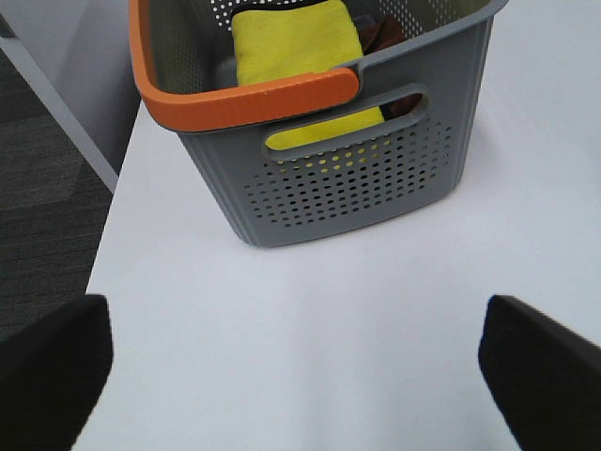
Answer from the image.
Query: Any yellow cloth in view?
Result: Yes
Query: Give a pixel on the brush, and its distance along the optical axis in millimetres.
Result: Not in view
